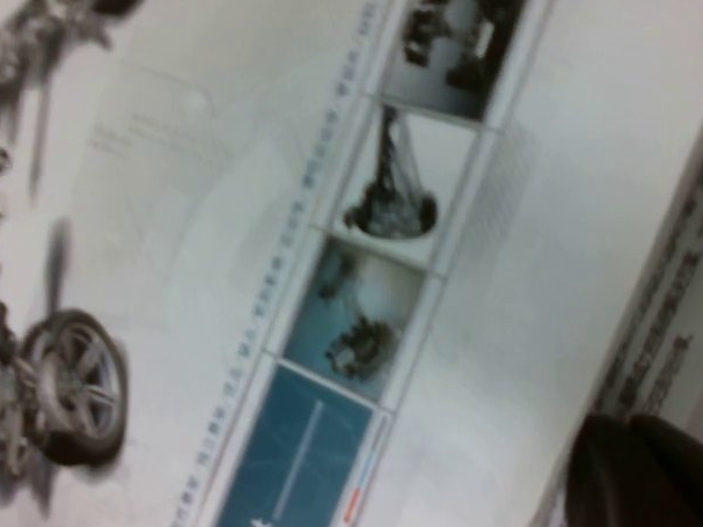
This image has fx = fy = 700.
lens-to-spot at pixel <698, 427> distance (cm): 13
distance camera to the spot at pixel <695, 509> (cm): 9
range the spot at pixel <698, 427> to the spot at pixel <679, 285> (cm): 3
Euclidean the spot at pixel <695, 509>–the spot at pixel <657, 309> (cm): 5
the spot at pixel <683, 291> camera depth (cm): 13
camera depth of the spot at pixel <659, 355> (cm): 13
